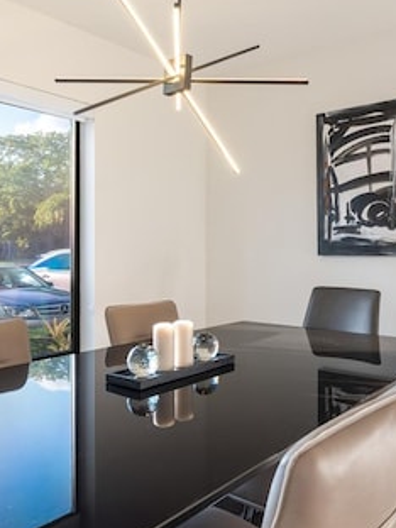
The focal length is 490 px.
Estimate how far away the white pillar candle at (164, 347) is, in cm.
161.1
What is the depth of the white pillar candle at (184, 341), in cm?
164.0
